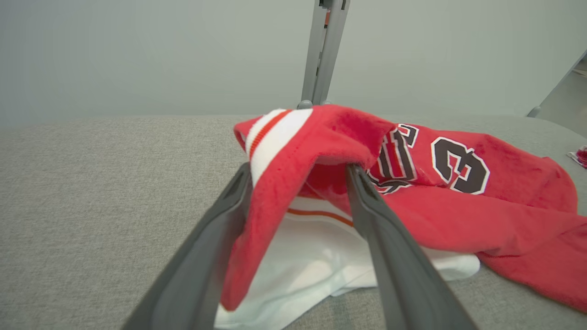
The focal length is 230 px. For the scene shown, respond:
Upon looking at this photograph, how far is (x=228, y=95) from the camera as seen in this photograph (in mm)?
566

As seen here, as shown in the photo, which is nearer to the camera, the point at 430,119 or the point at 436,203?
the point at 436,203

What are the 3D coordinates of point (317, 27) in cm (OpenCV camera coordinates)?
(5.5, -30.0, 50.9)

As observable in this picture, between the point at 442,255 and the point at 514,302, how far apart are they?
3.09 inches

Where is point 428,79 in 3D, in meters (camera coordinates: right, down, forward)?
(0.407, -0.237, 0.665)

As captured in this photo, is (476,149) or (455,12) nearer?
(476,149)

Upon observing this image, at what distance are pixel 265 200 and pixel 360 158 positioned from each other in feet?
0.152

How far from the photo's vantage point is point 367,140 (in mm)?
128

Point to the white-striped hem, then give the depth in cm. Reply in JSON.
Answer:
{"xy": [275, 137], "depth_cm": 9.9}

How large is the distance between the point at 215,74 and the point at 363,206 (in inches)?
21.12

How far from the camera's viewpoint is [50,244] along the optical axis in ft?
0.497

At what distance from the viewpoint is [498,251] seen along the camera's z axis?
0.531ft

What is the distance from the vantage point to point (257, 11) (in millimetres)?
459

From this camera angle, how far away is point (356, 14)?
1.654 feet

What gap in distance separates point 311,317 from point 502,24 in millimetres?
870

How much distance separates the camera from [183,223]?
6.89 inches

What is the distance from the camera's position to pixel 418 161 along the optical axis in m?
0.188

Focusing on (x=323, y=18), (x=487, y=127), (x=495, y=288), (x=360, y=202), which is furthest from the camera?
(x=323, y=18)
